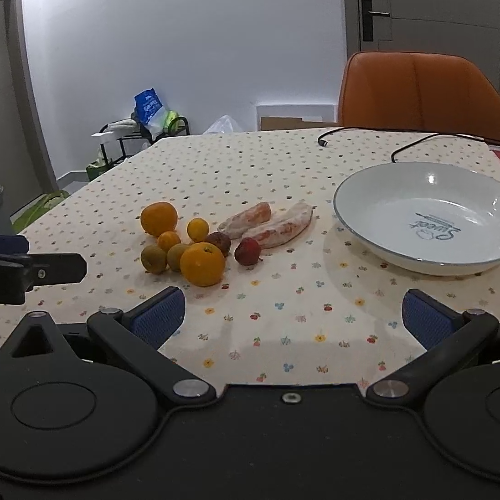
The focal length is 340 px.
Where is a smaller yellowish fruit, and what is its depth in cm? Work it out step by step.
Location: (151, 256)
Endpoints: (153, 244), (153, 273)
Size in pixels = 273 - 244 = 29 px
Actual size ~ 2.7 cm
Distance from the camera = focal length * actual size / size in pixels = 340 * 2.7 / 29 = 31.7 cm
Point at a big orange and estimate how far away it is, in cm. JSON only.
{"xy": [159, 217], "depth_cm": 35.3}
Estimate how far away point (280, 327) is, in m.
0.24
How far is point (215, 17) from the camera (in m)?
1.72
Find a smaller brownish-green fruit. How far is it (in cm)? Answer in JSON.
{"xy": [174, 254], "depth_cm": 30.4}
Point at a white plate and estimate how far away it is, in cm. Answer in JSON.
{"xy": [437, 219], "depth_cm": 35.0}
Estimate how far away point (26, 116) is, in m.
2.08
